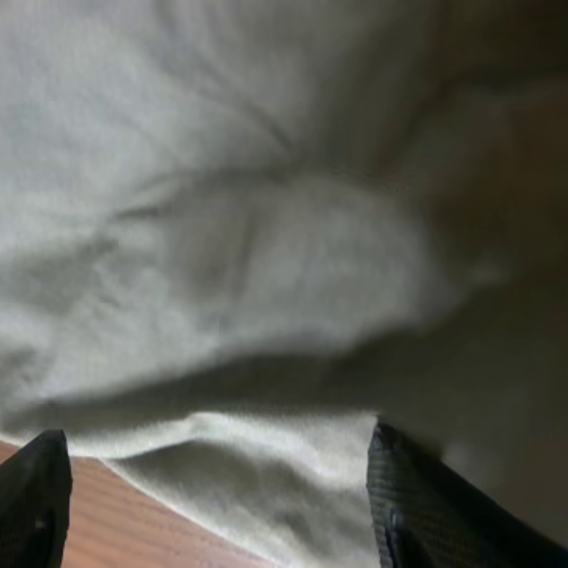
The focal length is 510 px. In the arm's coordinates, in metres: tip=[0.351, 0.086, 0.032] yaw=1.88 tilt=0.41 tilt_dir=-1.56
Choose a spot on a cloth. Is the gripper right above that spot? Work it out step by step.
Cloth: at (221, 227)
Where the gripper would land: (272, 380)
Gap right in the picture ~ -0.014 m
Gap up in the picture ~ 0.037 m
Picture right, in the arm's axes = (cos(yaw), sin(yaw)) = (cos(1.88), sin(1.88)) = (-0.304, 0.953)
Picture up, in the arm's axes = (-sin(yaw), cos(yaw)) = (-0.953, -0.304)
Move = gap right * picture right + gap up * picture up = -0.014 * (-0.304, 0.953) + 0.037 * (-0.953, -0.304) = (-0.031, -0.025) m
Goal = tip + move = (0.351, 0.086) + (-0.031, -0.025) = (0.320, 0.061) m
Length of the move = sqrt((-0.031)**2 + (-0.025)**2) = 0.040 m
Lined up (within 0.02 m)? 0.040 >= 0.02, so no
